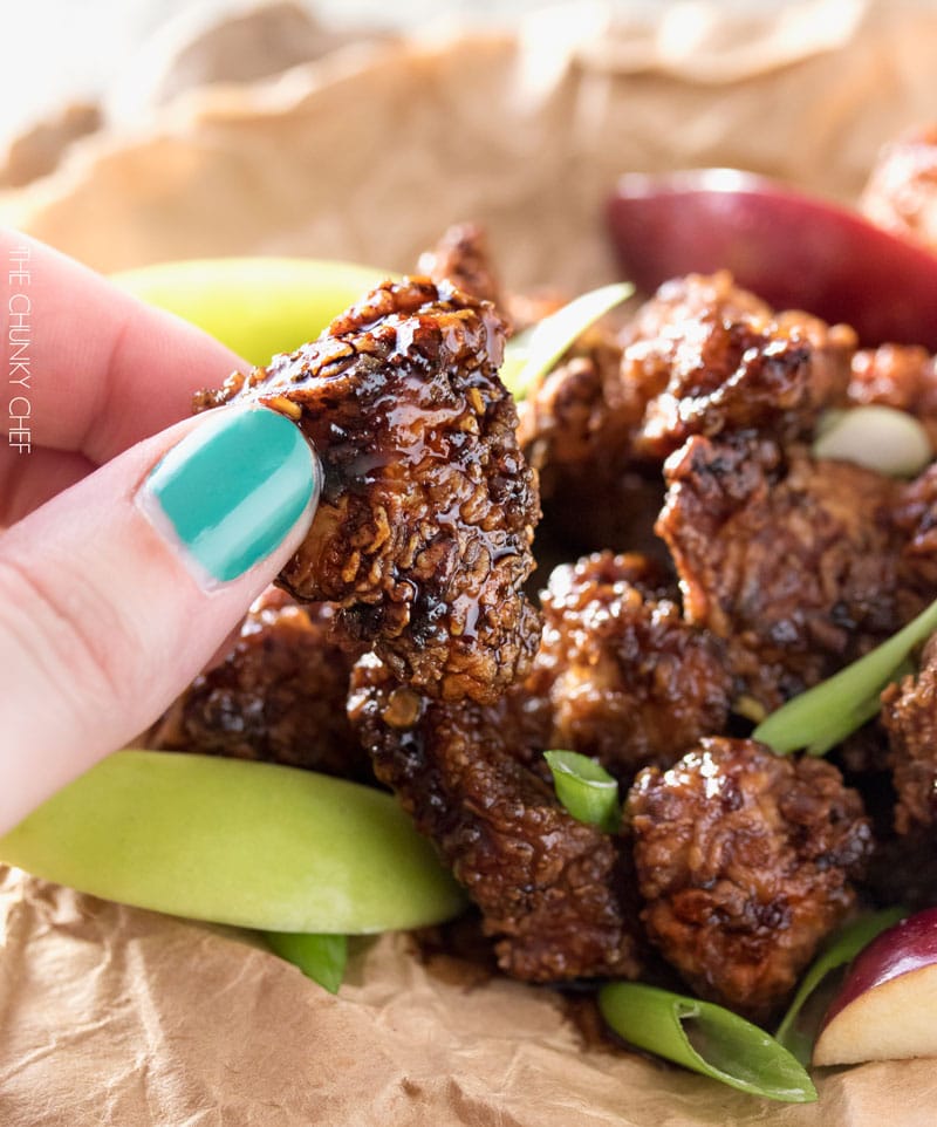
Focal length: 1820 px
deeper object, the green apple slice located at <254, 298> vs the sliced green onion located at <704, 1040>: the green apple slice
sensor-to-spot at <747, 964> distance: 0.189 meters
camera depth of the glazed chicken piece located at <415, 485>: 0.170 meters
distance camera to the spot at <404, 491>: 0.169 meters
